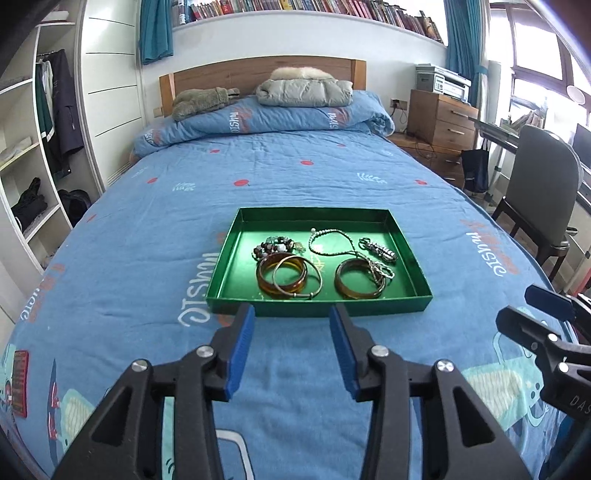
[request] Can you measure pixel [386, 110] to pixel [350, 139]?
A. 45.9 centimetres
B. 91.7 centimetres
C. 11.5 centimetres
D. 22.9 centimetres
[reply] B
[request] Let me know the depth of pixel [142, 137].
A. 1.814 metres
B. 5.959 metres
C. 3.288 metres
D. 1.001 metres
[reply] D
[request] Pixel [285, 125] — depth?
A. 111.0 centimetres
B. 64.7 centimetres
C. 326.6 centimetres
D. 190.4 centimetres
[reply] A
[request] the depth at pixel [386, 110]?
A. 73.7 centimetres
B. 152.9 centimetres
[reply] B
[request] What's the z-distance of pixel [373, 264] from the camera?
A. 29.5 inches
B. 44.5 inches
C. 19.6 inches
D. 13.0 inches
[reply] D
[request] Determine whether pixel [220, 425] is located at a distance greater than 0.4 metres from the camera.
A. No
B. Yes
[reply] A
